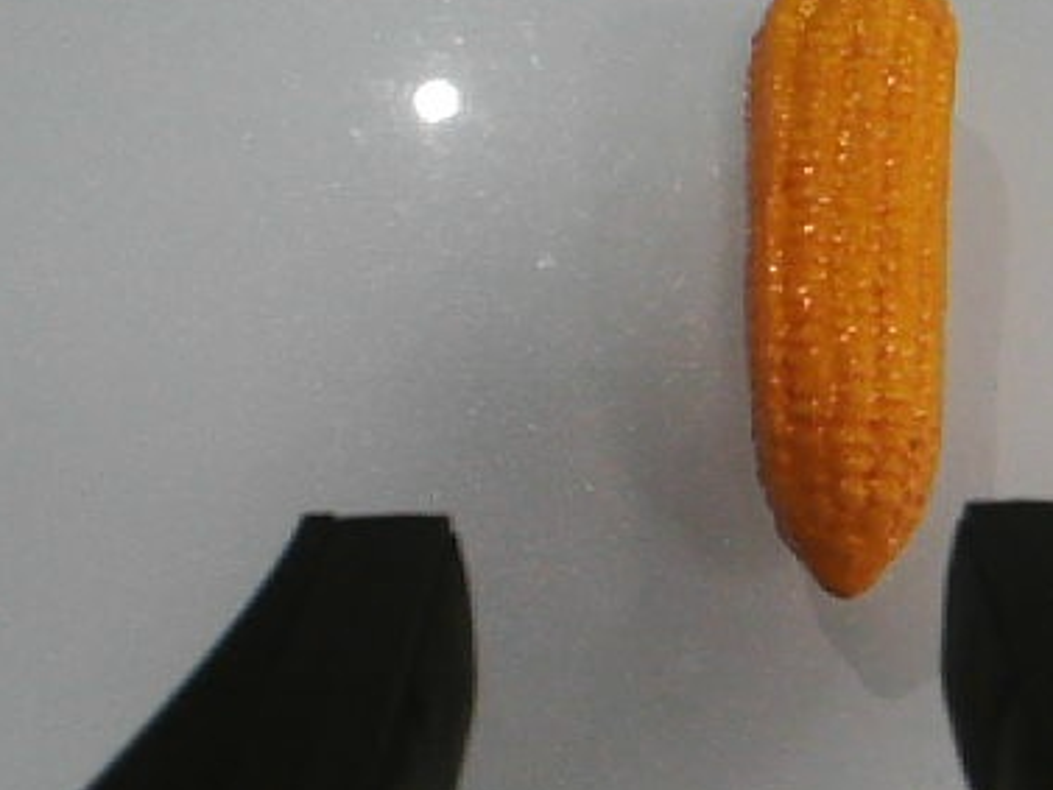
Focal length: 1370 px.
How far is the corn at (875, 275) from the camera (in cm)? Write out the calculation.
Physical size ≈ 4.0 cm
Opposite edges: (747, 271), (948, 278)
Size in the image = sqrt((948 - 747)^2 + (278 - 271)^2) = 201 px
Distance from the camera = focal length * physical size / size in the image = 1370 * 4.0 / 201 = 27.3 cm
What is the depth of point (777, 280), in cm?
27.0
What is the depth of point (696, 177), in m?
0.327
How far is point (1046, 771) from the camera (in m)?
0.085
